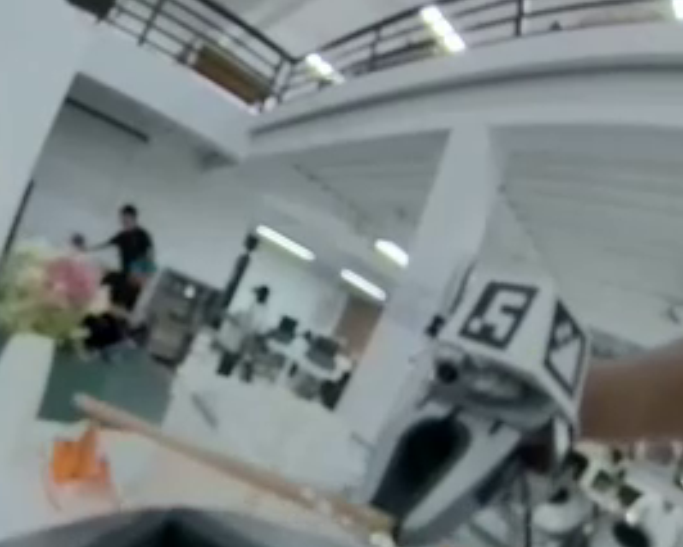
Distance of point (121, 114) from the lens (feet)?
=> 11.5ft
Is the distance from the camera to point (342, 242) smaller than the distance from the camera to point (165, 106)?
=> Nope
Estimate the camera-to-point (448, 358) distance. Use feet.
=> 1.0ft
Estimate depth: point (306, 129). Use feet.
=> 10.6ft
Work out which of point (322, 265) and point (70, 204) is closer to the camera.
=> Point (70, 204)
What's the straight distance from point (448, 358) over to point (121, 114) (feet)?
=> 14.1ft
